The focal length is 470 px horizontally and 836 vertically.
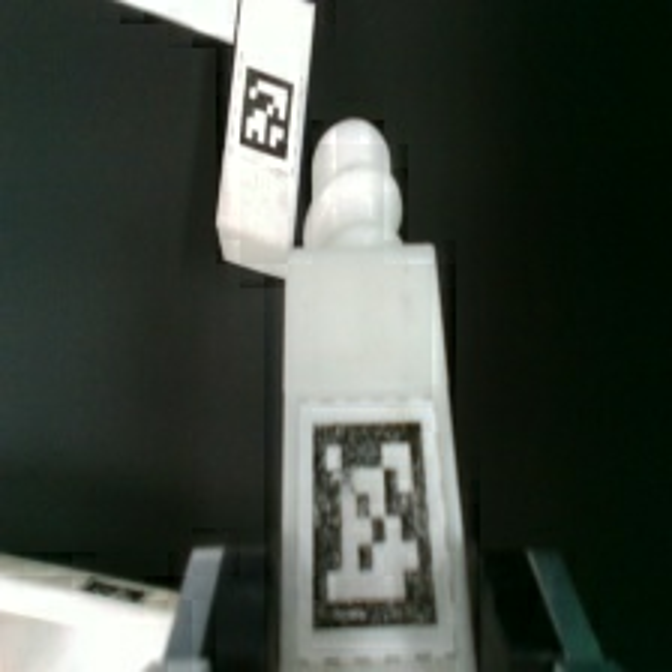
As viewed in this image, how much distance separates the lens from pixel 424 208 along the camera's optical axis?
225 mm

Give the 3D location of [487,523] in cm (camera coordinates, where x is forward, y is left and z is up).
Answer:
(21.8, -6.7, -5.0)

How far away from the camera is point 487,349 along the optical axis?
8.86 inches

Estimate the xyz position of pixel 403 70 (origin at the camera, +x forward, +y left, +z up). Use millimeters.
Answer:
(228, -30, 70)

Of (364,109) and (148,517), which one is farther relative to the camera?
(364,109)

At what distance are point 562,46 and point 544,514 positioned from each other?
13.2cm

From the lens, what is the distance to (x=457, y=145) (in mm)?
230

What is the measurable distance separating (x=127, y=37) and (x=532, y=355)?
0.20 meters

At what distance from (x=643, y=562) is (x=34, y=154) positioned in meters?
0.29

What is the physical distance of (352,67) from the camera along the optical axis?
225 millimetres

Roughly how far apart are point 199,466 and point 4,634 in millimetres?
81

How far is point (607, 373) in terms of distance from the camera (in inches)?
9.18

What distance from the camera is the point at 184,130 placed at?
21.1 cm

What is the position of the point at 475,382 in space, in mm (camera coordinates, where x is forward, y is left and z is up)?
(223, -63, -14)

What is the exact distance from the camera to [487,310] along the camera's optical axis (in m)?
0.23

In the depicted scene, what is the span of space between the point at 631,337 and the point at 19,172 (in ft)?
0.93

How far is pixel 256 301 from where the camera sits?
20.9cm

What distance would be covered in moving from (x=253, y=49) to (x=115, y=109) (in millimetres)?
67

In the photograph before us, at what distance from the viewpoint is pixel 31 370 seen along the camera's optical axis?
0.636 ft

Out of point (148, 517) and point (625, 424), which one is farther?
point (625, 424)

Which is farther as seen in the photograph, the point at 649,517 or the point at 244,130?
the point at 649,517
